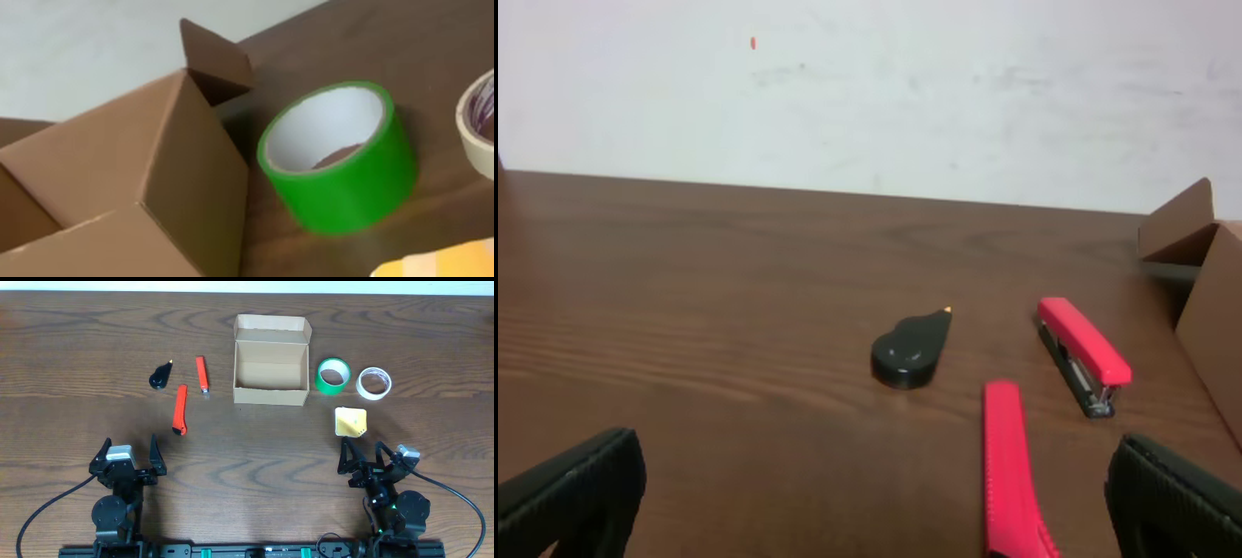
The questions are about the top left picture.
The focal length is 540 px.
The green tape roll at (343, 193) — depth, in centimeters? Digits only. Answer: 30.5
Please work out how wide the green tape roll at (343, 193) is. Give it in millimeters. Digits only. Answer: 82
